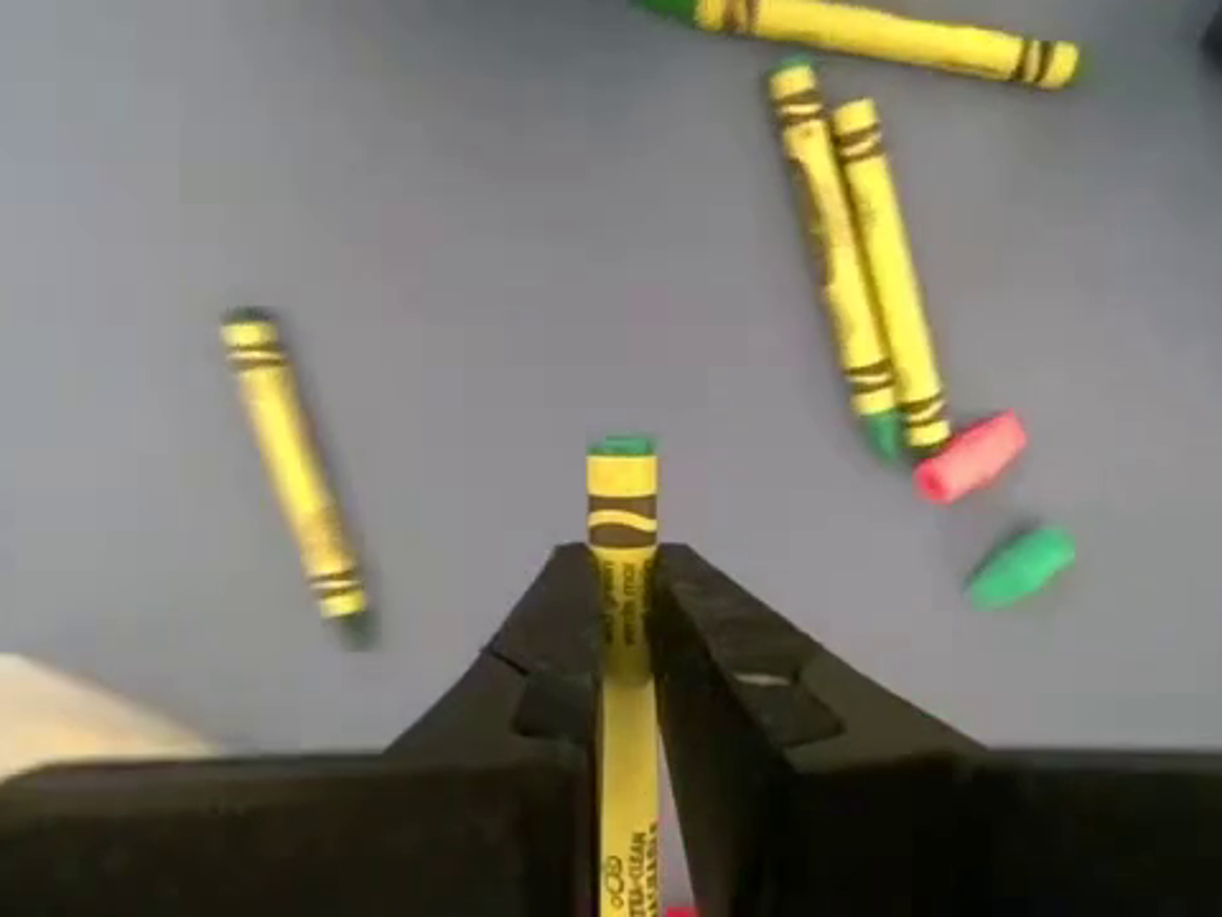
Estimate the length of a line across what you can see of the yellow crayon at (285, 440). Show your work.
Real size: about 7.9 cm
Endpoints: (241, 312), (346, 615)
Size in pixels = sqrt((346 - 241)^2 + (615 - 312)^2) = 321 px
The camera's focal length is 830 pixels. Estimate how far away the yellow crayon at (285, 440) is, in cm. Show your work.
Distance = focal length * real size / size in pixels = 830 * 7.9 / 321 = 20.4 cm
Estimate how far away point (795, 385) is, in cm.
19.5
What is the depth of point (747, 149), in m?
0.184
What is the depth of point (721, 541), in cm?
20.5
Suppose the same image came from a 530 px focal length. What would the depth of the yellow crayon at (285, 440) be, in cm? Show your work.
Distance = focal length * real size / size in pixels = 530 * 7.9 / 321 = 13.0 cm
